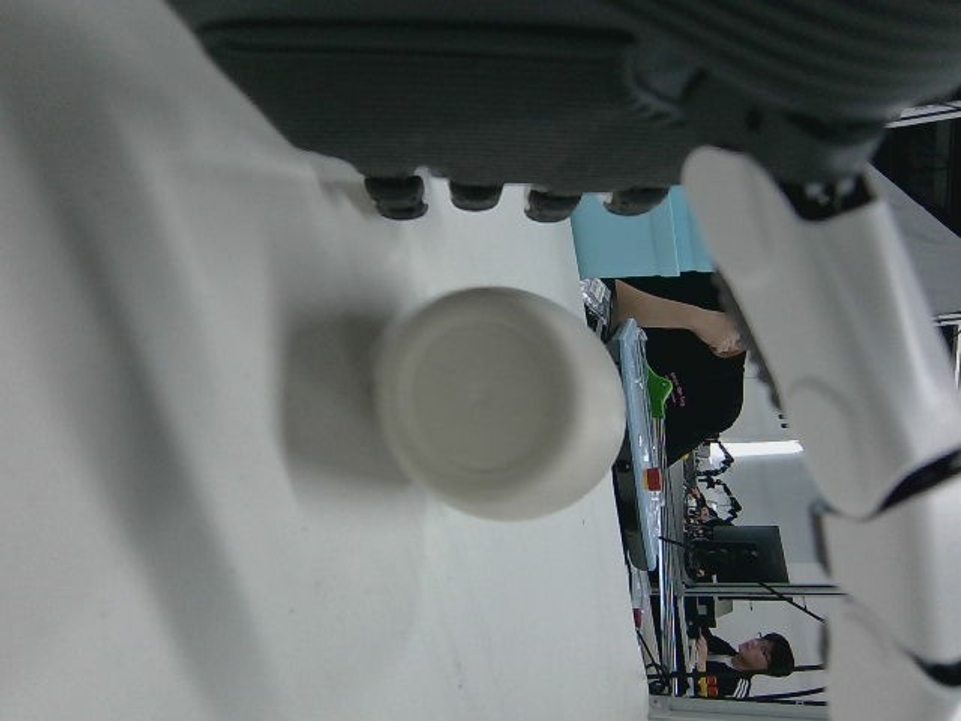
I'm curious how wide the white cup is. Reply in plain English.
Probably around 75 millimetres.

what depth is the white cup at
Reply in plain English.
It's about 201 millimetres away.

